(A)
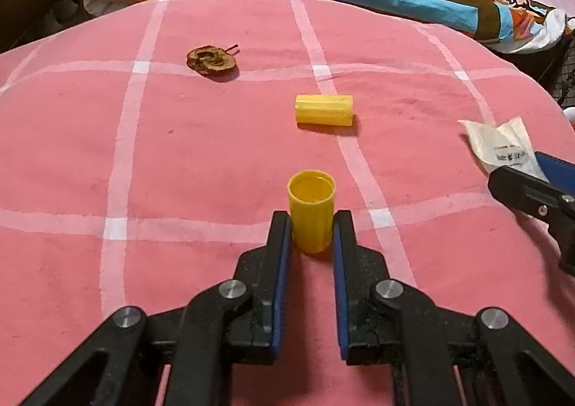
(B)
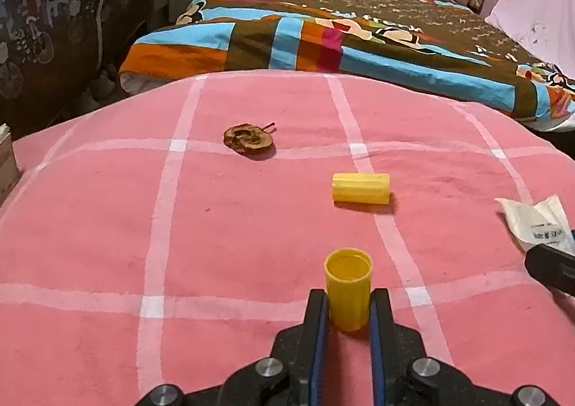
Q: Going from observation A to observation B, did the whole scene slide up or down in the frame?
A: down
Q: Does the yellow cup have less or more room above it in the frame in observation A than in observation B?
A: less
